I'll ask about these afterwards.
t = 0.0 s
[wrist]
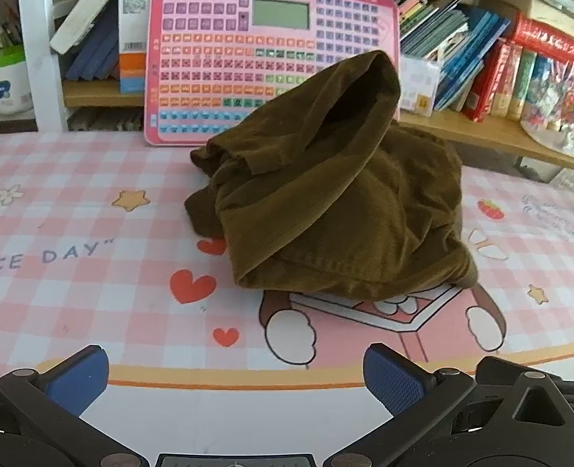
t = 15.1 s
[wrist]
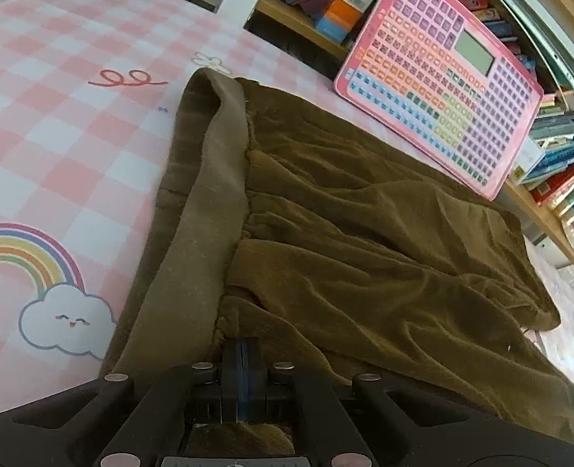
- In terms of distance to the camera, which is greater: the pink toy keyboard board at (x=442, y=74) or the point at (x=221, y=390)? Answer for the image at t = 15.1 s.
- The pink toy keyboard board at (x=442, y=74).
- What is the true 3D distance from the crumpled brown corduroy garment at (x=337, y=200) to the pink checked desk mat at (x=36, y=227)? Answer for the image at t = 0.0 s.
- Around 0.255 m.
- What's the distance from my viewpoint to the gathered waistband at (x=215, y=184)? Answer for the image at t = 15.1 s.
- Around 0.194 m.
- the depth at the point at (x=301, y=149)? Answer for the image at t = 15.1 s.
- Around 0.279 m.
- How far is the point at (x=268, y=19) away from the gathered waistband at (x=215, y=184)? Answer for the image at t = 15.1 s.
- Around 0.412 m.
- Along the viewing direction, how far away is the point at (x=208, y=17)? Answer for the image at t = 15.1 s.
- Around 0.418 m.
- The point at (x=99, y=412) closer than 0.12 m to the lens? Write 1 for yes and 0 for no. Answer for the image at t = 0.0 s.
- 0
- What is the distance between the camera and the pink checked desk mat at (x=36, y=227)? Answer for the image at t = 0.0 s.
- Around 0.297 m.
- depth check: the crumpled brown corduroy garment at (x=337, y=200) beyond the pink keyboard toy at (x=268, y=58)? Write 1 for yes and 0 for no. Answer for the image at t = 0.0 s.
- 0
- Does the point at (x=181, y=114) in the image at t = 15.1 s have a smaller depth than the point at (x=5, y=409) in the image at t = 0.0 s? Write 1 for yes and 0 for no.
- 0
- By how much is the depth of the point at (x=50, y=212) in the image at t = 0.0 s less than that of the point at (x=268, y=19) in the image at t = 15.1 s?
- 0.182 m.
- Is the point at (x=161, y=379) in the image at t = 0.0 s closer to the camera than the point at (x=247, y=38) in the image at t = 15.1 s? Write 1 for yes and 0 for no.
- 1
